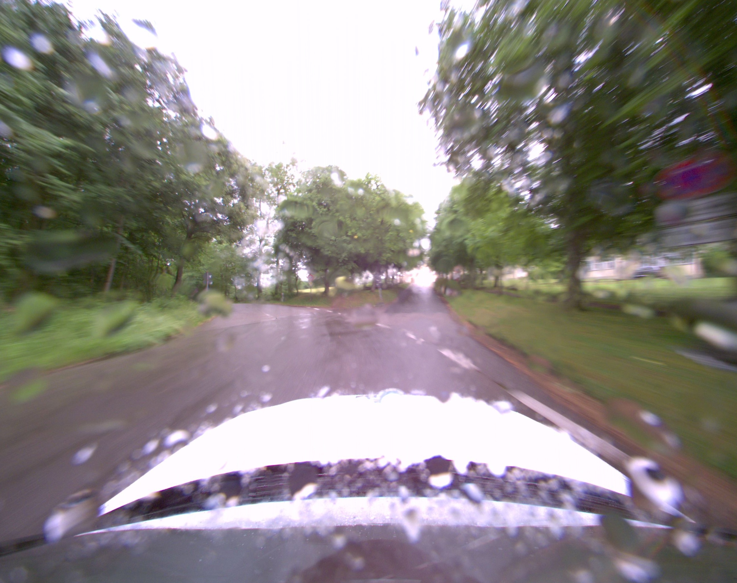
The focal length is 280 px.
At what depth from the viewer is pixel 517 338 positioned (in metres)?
7.35

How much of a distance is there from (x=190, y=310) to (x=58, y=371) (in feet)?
33.1

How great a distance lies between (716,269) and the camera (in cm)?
3026

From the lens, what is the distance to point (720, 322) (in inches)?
261

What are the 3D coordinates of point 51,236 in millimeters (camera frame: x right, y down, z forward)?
(-14185, -2316, 12135)

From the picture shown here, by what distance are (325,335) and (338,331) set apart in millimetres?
964

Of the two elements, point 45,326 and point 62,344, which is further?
point 45,326

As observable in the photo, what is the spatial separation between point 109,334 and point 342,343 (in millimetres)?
6622

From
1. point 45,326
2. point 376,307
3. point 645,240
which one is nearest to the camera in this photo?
point 45,326

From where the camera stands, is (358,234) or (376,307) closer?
(376,307)

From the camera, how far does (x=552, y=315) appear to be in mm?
9153

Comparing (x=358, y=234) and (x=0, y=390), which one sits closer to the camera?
(x=0, y=390)

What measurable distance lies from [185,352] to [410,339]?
6403 mm

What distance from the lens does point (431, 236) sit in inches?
1514

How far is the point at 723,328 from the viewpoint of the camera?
223 inches

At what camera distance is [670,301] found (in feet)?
38.3

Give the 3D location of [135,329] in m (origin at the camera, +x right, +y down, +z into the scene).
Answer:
(-7.99, 1.30, 9.24)

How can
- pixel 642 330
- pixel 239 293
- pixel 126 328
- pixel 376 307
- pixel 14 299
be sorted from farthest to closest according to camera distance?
pixel 239 293
pixel 376 307
pixel 14 299
pixel 126 328
pixel 642 330

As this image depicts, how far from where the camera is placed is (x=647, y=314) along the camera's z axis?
26.1 feet

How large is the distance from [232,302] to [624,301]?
47245 mm

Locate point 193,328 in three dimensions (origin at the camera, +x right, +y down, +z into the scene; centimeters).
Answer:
(-844, 179, 1290)

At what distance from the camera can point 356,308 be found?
2326 centimetres

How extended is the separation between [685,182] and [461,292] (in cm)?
2513
